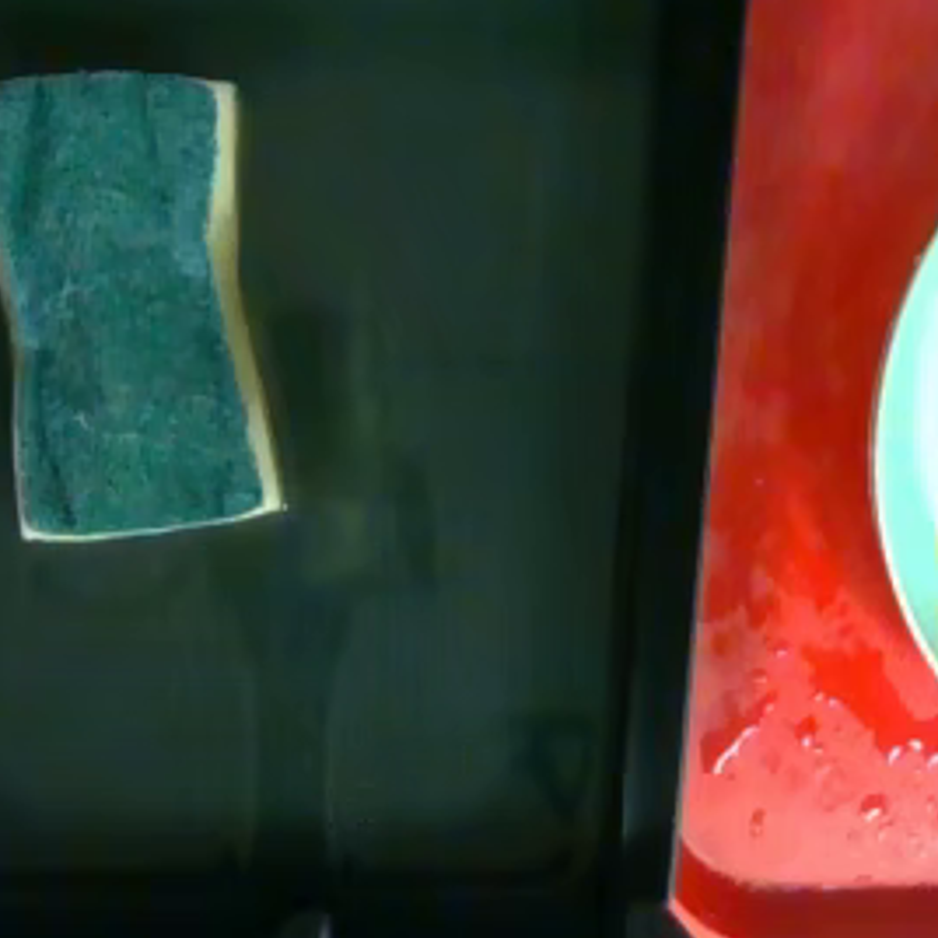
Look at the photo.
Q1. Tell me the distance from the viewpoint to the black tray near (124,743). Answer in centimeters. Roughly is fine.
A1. 27 centimeters

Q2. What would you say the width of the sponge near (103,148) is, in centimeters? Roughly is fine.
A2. 5 centimeters

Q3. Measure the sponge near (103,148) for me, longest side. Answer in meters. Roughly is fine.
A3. 0.09 meters

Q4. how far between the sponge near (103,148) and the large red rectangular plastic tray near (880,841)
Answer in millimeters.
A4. 251 millimeters

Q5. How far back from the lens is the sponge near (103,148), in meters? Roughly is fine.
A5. 0.22 meters

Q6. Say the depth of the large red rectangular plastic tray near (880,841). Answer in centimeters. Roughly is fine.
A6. 30 centimeters

